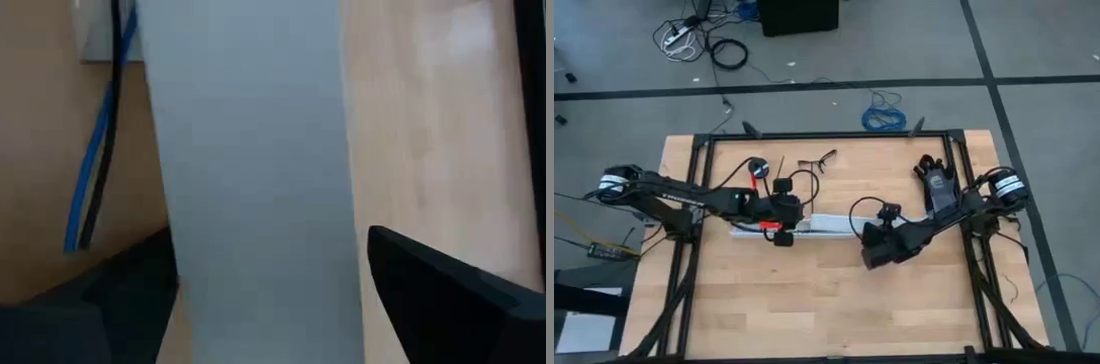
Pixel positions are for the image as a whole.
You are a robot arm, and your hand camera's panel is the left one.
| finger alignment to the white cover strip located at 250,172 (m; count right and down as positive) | (-0.01, -0.03) |
